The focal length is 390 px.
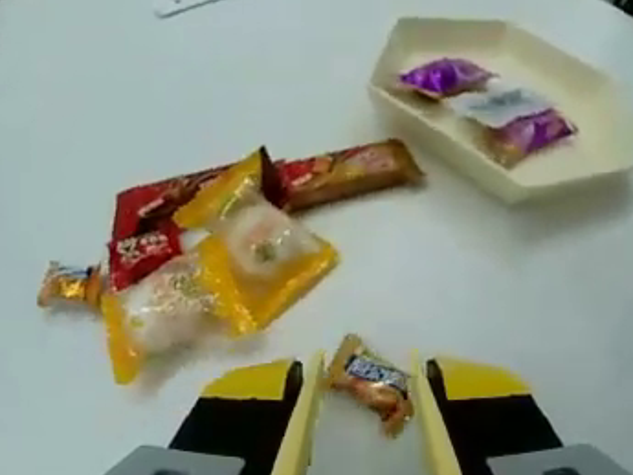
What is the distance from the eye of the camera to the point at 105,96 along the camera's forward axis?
277mm

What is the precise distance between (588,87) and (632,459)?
0.292m

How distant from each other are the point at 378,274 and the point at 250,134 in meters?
0.126

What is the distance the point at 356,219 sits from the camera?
205 millimetres

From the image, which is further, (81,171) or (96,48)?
(96,48)

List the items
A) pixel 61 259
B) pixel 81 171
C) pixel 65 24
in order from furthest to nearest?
pixel 65 24 > pixel 81 171 > pixel 61 259

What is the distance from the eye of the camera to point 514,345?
0.161 metres

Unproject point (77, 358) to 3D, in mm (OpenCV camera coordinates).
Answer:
(-119, 62, 159)

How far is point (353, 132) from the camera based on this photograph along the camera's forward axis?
0.244 m

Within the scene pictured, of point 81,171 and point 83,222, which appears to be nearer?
point 83,222

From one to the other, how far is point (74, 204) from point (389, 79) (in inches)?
8.98

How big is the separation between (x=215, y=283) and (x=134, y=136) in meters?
0.147

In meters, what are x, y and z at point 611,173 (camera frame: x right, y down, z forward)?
(0.178, -0.035, 0.183)

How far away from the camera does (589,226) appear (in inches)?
7.80

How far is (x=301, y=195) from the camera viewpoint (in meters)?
0.200

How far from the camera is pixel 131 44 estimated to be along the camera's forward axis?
328mm

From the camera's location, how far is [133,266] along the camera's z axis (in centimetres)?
17.0

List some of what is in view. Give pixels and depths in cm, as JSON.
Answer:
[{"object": "small orange-wrapped candy", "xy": [378, 391], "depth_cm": 14.6}, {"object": "cream hexagonal tray", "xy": [588, 156], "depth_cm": 22.7}]
